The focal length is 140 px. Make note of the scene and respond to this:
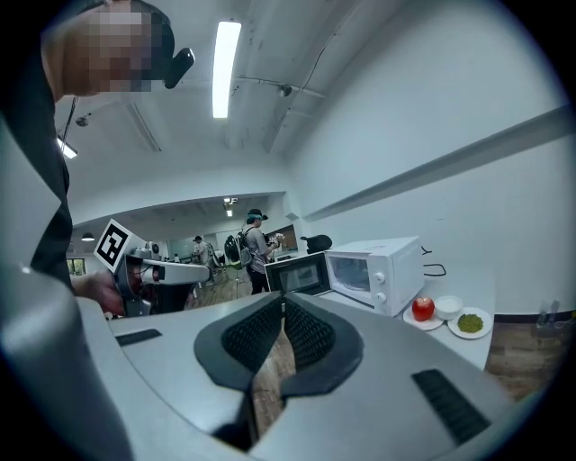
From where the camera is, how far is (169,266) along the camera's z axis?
156mm

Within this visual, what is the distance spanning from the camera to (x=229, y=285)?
4.073 metres

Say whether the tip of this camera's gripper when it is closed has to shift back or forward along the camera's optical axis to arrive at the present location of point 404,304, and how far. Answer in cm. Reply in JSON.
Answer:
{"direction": "forward", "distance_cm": 27.5}

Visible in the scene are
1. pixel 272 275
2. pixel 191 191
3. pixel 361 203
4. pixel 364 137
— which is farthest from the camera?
pixel 191 191

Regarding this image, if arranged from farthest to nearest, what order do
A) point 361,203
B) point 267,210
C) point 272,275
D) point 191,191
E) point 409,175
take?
point 267,210 → point 191,191 → point 361,203 → point 409,175 → point 272,275

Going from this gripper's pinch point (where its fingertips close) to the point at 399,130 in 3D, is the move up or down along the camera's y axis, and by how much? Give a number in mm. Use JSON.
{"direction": "up", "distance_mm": 980}

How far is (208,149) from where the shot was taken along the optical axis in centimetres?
258.4

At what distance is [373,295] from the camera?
1.555 ft

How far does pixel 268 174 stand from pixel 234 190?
0.873 m

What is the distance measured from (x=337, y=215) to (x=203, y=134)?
3.101 meters

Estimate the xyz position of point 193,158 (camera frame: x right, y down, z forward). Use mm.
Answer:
(-2012, -1512, 2470)

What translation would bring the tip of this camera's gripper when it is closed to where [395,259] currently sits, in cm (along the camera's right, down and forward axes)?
(38.1, 5.9, 27.9)

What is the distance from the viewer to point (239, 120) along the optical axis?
2.096m

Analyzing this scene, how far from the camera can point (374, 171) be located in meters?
1.292

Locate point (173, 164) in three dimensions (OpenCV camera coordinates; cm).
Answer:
(-244.2, -136.1, 230.5)

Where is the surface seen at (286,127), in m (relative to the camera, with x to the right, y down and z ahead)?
(0.015, -1.948, 2.321)

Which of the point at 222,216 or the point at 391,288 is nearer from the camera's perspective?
the point at 391,288

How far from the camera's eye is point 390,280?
37.1 centimetres

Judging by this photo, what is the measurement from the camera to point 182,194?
2.377m

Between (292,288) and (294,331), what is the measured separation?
732 mm

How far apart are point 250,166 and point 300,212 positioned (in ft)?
5.147

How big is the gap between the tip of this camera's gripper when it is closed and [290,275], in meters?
0.691

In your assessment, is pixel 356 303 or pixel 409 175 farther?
pixel 409 175

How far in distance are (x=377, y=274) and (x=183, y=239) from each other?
18.758 ft

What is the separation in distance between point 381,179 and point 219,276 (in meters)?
5.644

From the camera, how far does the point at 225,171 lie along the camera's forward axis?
270.8 cm
